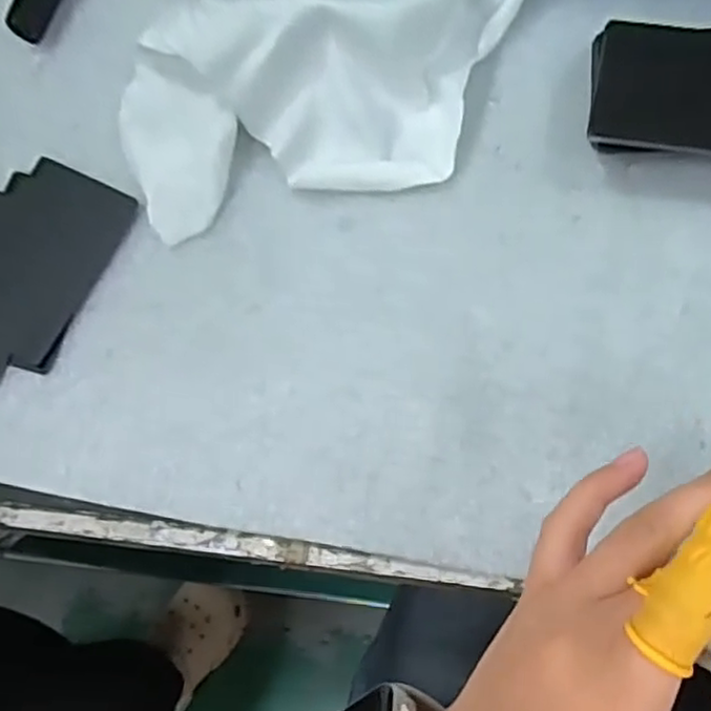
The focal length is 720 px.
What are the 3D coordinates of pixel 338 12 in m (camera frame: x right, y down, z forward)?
(0.001, -0.127, 0.333)

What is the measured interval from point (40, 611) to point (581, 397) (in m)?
1.014

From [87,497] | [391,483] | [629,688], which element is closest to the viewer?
[629,688]

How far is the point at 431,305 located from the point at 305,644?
84.2 cm

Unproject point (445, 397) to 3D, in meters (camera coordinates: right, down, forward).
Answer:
(0.039, 0.019, 0.302)

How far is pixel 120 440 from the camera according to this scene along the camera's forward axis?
1.100 feet

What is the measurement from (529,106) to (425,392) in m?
0.137

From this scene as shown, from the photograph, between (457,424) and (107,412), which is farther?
(107,412)

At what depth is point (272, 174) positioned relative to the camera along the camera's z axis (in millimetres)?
361

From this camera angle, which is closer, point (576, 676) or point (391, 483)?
point (576, 676)

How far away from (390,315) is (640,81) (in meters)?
0.138

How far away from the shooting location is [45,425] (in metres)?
0.347

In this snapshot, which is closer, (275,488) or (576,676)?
(576,676)

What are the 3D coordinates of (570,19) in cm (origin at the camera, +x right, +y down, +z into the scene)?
(10.0, -14.3, 34.9)

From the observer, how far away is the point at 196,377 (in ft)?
1.103

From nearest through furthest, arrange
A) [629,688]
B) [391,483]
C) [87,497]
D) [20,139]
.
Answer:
[629,688]
[391,483]
[87,497]
[20,139]

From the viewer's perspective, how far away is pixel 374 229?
1.116 feet

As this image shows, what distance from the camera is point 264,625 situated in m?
1.040

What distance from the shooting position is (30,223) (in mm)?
382

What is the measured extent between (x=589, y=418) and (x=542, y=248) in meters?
0.078

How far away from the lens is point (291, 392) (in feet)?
1.053

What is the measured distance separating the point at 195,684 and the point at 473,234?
0.899m

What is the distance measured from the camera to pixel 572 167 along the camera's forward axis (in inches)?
12.82
